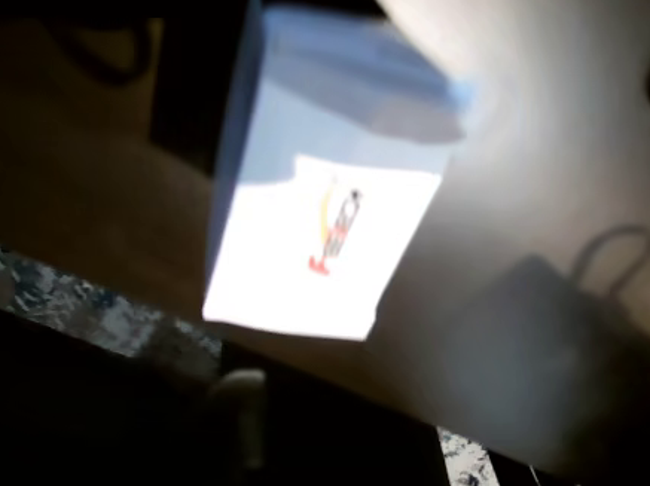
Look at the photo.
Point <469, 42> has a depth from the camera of 14 centimetres.
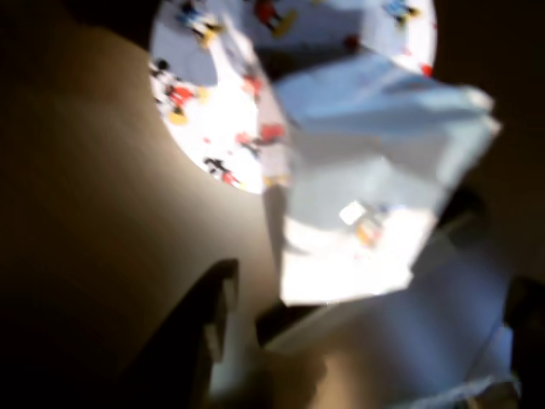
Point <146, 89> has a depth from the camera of 12 centimetres.
